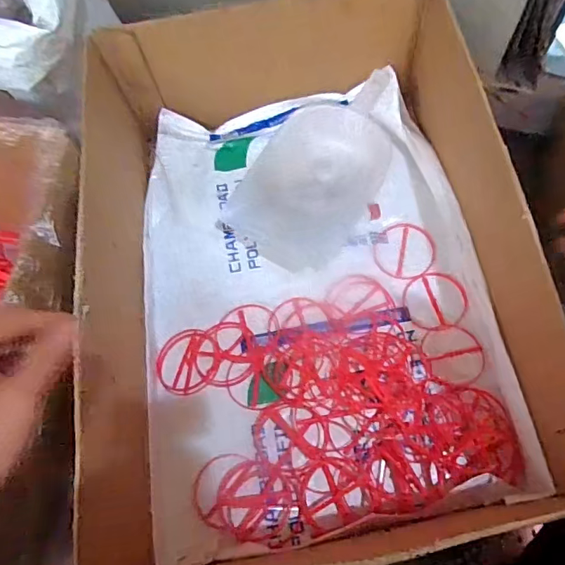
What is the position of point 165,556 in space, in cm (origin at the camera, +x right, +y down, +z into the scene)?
(-12.5, 29.2, 49.7)

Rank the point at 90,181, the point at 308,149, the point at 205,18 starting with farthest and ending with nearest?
1. the point at 308,149
2. the point at 205,18
3. the point at 90,181

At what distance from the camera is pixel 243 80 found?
663 mm

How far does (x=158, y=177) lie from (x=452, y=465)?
0.516 metres

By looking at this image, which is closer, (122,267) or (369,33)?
(122,267)

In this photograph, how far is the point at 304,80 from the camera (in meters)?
0.678

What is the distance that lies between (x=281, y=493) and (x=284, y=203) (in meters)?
0.371

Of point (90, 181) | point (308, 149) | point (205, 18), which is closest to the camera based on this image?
point (90, 181)

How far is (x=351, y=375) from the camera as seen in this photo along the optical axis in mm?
580

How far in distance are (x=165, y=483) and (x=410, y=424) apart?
28.8 cm

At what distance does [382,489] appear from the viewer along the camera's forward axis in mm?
529

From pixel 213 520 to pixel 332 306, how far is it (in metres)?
0.296

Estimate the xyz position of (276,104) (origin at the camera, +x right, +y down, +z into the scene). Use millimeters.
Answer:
(-7, -242, 687)

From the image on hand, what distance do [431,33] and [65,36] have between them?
40.6cm

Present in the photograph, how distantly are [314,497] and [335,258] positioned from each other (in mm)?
307

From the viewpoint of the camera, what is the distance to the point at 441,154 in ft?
2.083

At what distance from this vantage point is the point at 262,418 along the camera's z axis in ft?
1.886

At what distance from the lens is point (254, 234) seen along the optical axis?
2.154 ft

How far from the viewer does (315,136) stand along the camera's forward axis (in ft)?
2.191

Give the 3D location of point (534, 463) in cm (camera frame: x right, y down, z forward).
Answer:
(26.7, 19.2, 47.4)

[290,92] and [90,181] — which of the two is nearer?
[90,181]

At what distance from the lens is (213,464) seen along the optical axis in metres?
0.554
